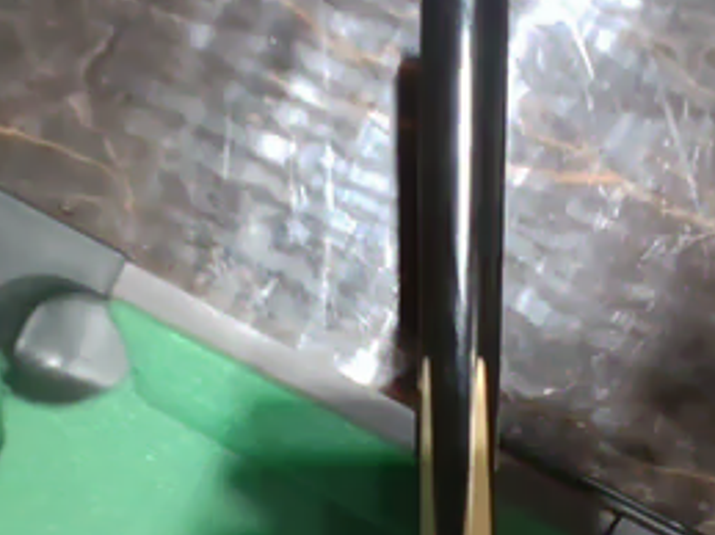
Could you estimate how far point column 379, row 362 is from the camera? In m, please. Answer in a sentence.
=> The z-distance from the camera to point column 379, row 362 is 0.389m.
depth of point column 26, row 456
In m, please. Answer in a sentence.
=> The range from the camera to point column 26, row 456 is 0.329m.
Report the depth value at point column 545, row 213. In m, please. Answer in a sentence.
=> Point column 545, row 213 appears at a camera distance of 0.390m.
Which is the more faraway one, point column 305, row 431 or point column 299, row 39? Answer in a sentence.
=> Between point column 305, row 431 and point column 299, row 39, the one lying at greater depth is point column 299, row 39.
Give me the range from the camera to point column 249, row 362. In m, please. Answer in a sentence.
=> Looking through the camera, point column 249, row 362 is about 0.317m away.
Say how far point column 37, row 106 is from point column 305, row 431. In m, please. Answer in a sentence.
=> As the crow flies, point column 37, row 106 to point column 305, row 431 is 0.145m.
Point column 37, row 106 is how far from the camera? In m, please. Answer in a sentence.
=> Point column 37, row 106 appears at a camera distance of 0.389m.
